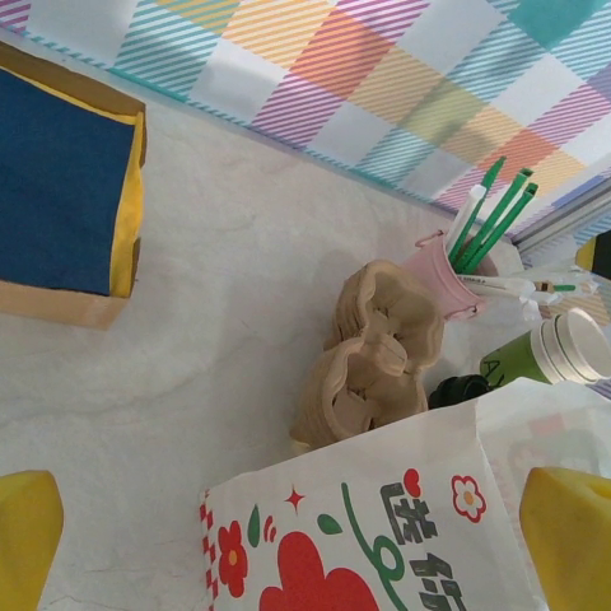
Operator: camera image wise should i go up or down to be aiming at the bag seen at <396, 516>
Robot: Down
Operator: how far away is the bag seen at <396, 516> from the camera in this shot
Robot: ~22.1 cm
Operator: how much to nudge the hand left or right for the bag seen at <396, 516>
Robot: 4.9 cm right
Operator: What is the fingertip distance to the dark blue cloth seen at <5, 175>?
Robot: ~37.6 cm
